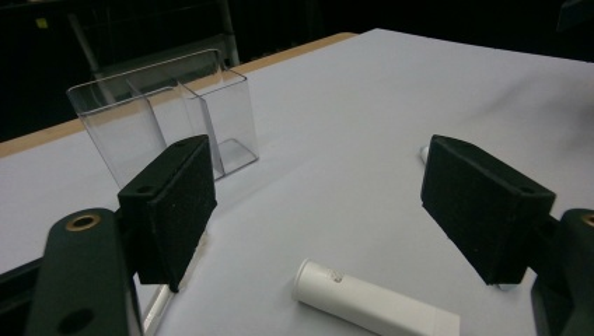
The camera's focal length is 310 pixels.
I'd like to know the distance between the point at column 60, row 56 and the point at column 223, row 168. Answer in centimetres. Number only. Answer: 162.7
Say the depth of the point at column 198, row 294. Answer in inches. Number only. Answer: 7.8
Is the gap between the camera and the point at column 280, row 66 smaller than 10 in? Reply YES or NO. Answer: NO
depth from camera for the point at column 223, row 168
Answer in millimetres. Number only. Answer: 293
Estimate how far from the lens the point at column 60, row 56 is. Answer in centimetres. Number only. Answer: 142.4
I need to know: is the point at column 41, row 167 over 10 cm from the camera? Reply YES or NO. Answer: YES
